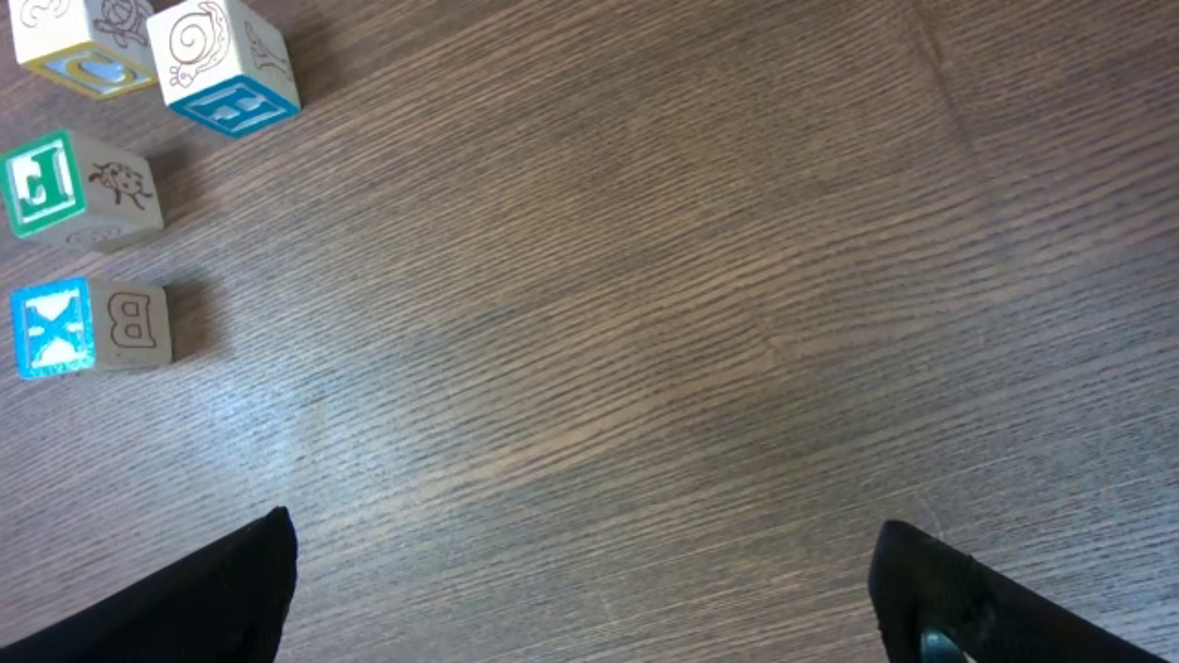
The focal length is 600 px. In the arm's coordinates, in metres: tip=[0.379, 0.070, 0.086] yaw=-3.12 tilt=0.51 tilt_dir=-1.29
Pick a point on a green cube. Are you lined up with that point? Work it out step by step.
Green cube: pixel (72, 190)
Where the gripper would land: (628, 456)
Offset right in the image ≈ -0.179 m
Offset up in the image ≈ 0.085 m
Image right, in the arm's axes = (cos(yaw), sin(yaw)) = (cos(-3.12), sin(-3.12)) = (-1.000, -0.022)
Image up, in the arm's axes = (-sin(yaw), cos(yaw)) = (0.022, -1.000)
Move = offset right × image right + offset up × image up = -0.179 × (-1.000, -0.022) + 0.085 × (0.022, -1.000) = (0.181, -0.081) m
New position = tip + move = (0.379, 0.070) + (0.181, -0.081) = (0.560, -0.011) m
Distance to move = √(0.181² + (-0.081)²) = 0.198 m
Lined up (within 0.02 m)? 0.198 ≥ 0.02, so no
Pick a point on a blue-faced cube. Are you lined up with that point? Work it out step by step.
Blue-faced cube: pixel (227, 72)
Where the gripper would land: (628, 456)
Offset right in the image ≈ -0.125 m
Offset up in the image ≈ 0.121 m
Image right, in the arm's axes = (cos(yaw), sin(yaw)) = (cos(-3.12), sin(-3.12)) = (-1.000, -0.022)
Image up, in the arm's axes = (-sin(yaw), cos(yaw)) = (0.022, -1.000)
Move = offset right × image right + offset up × image up = -0.125 × (-1.000, -0.022) + 0.121 × (0.022, -1.000) = (0.128, -0.118) m
New position = tip + move = (0.379, 0.070) + (0.128, -0.118) = (0.507, -0.048) m
Distance to move = √(0.128² + (-0.118)²) = 0.174 m
Lined up (within 0.02 m)? 0.174 ≥ 0.02, so no
